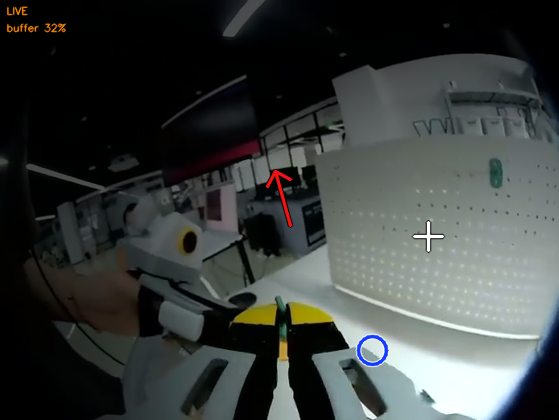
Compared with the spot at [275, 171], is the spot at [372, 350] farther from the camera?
no
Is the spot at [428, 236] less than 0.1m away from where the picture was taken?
no
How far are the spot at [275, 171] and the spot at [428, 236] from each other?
Roughly 2.94m.
